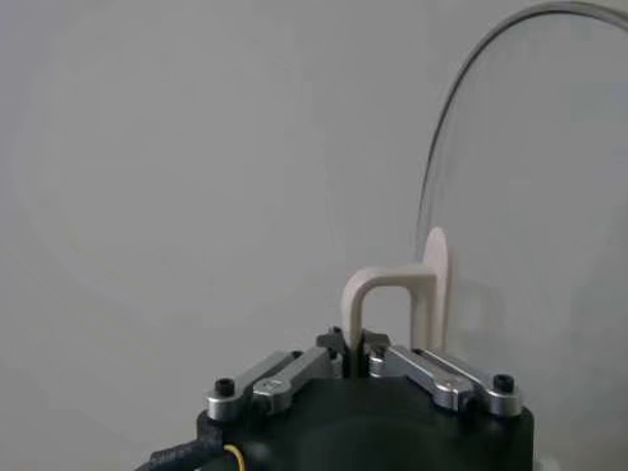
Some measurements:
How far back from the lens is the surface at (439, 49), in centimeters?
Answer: Around 51.3 cm.
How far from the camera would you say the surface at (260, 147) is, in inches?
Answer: Around 23.1 in.
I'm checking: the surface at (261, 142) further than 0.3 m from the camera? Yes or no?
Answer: Yes.
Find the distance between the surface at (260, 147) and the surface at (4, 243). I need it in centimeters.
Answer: Around 48.8 cm.
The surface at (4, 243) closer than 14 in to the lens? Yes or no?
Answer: No.
